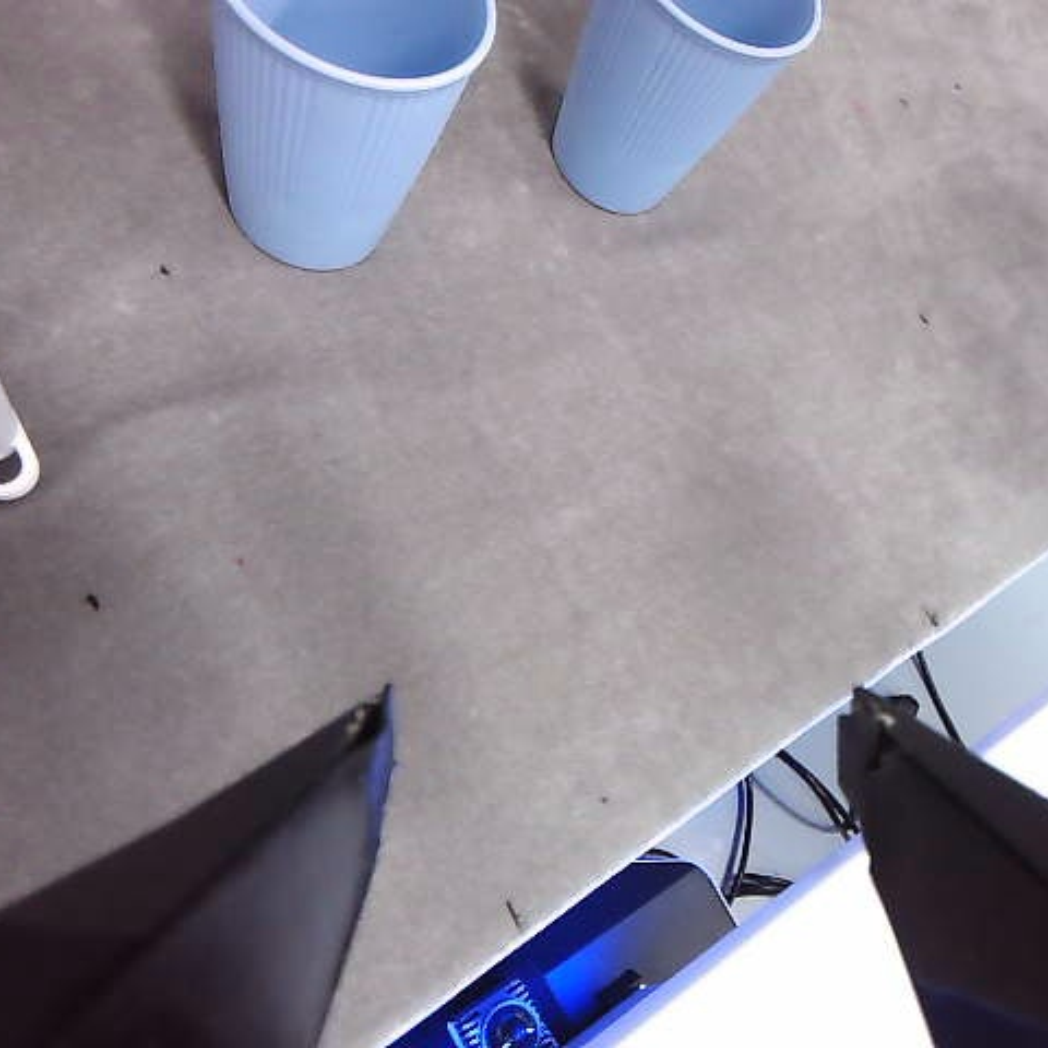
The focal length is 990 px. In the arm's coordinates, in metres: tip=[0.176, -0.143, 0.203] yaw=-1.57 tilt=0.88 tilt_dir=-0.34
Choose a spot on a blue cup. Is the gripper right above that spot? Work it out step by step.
Blue cup: at (337, 88)
Where the gripper would land: (369, 887)
Gap right in the image ≈ -0.048 m
Gap up in the image ≈ 0.195 m
Image right, in the arm's axes = (cos(yaw), sin(yaw)) = (cos(-1.57), sin(-1.57)) = (0.001, -1.000)
Image up, in the arm's axes = (-sin(yaw), cos(yaw)) = (1.000, 0.001)
Move = gap right × image right + gap up × image up = -0.048 × (0.001, -1.000) + 0.195 × (1.000, 0.001) = (0.195, 0.048) m
New position = tip + move = (0.176, -0.143) + (0.195, 0.048) = (0.371, -0.095) m
Length of the move = √(0.195² + 0.048²) = 0.201 m
Lined up (within 0.02 m)? 0.201 ≥ 0.02, so no
